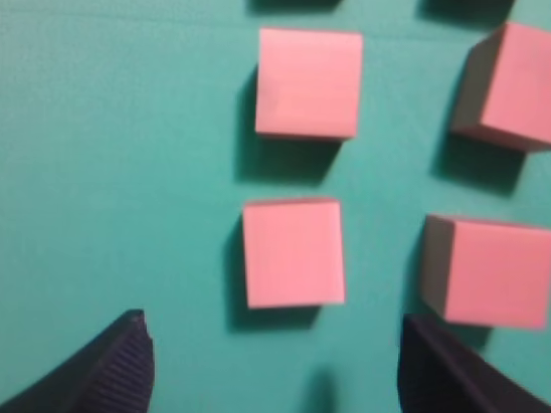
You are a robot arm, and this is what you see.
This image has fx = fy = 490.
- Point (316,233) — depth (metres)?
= 0.147
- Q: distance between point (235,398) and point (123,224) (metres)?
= 0.075
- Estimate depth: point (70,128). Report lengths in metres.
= 0.174
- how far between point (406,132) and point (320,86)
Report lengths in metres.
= 0.046
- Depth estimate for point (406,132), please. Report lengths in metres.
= 0.172
